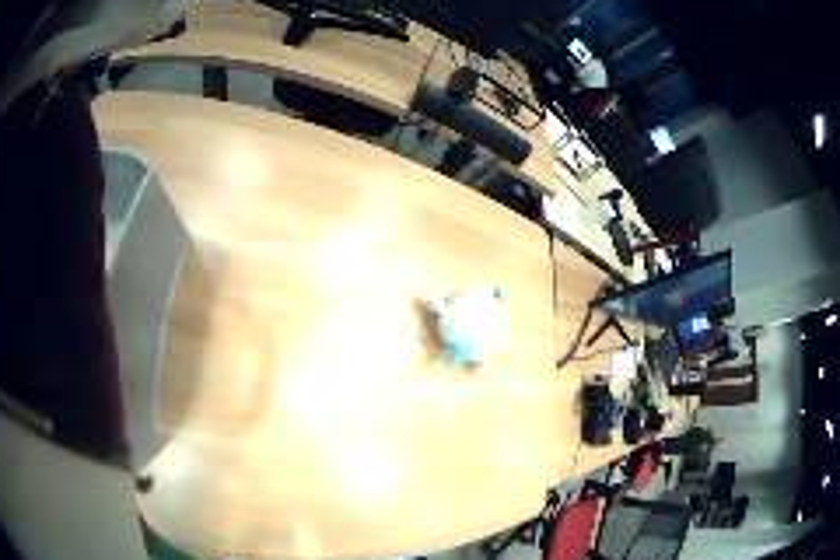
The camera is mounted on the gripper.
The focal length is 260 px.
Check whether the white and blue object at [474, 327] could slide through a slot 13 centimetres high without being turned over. yep
